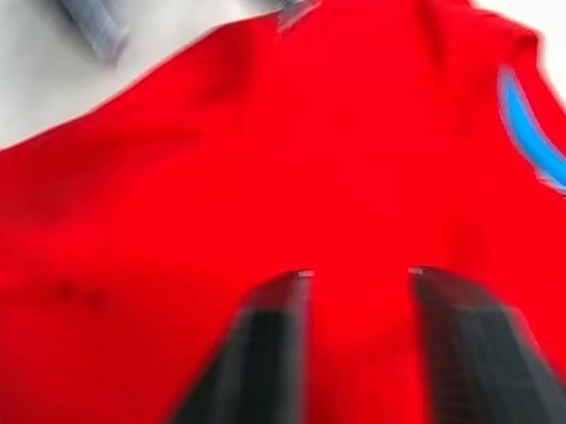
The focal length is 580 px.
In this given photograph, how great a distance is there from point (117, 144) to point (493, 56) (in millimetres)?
138

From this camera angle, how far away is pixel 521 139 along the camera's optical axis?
0.618 feet

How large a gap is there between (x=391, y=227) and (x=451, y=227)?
0.060 ft

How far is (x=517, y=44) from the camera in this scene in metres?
0.213

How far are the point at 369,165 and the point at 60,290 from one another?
9.9 centimetres

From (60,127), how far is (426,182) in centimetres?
12.6

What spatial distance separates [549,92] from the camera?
0.202m

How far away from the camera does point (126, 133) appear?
0.196 m

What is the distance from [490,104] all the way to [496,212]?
0.155 feet

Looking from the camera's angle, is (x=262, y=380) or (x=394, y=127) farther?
(x=394, y=127)

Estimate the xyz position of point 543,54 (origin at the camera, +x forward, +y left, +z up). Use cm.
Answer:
(22.1, -10.4, 6.3)

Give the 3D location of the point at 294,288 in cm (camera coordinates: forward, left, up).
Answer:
(8.2, -0.2, -1.1)

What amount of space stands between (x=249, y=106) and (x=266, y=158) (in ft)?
0.076

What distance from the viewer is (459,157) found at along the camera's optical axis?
0.185 m

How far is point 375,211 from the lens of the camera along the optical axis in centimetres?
17.3

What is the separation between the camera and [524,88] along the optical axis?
203mm

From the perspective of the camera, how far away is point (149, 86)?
8.32 inches

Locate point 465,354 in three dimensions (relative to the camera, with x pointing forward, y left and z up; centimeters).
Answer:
(6.6, -2.2, -1.7)

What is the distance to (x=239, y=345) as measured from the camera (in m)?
0.072

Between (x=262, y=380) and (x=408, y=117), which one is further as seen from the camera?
(x=408, y=117)
